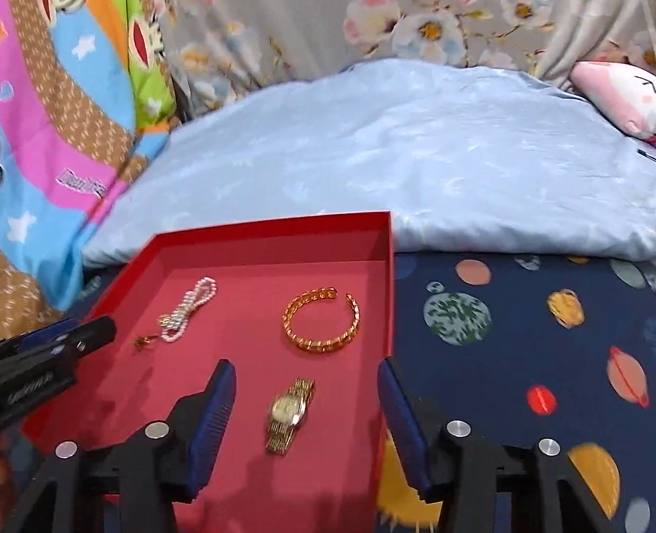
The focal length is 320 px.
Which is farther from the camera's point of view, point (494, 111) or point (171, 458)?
point (494, 111)

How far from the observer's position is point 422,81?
74.6 cm

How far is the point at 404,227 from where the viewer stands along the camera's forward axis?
0.892 feet

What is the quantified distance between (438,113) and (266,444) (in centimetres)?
60.0

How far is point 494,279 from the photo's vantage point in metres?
0.246

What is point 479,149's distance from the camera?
0.386 m

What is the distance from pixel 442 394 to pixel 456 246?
13.7 centimetres

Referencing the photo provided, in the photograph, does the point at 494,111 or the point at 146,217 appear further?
the point at 494,111

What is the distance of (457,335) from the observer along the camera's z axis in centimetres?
21.1

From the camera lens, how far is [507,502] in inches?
4.59

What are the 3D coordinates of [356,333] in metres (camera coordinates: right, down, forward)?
(0.020, 0.047, 0.225)

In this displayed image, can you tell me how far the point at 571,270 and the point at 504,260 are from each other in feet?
0.237

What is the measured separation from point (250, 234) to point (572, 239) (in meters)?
0.300

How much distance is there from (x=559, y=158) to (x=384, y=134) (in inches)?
10.56

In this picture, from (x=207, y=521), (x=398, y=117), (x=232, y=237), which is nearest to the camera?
(x=207, y=521)

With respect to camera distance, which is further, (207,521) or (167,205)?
(167,205)

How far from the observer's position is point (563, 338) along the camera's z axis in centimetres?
18.9

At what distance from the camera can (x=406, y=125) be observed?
49.0 centimetres

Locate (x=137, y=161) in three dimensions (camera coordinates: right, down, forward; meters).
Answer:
(-0.373, -0.217, 0.541)

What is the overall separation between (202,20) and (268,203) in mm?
889

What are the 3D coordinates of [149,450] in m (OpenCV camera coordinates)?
(-0.042, 0.044, 0.060)

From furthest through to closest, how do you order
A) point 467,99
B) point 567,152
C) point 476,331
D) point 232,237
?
1. point 467,99
2. point 567,152
3. point 232,237
4. point 476,331

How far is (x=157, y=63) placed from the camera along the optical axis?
699 millimetres
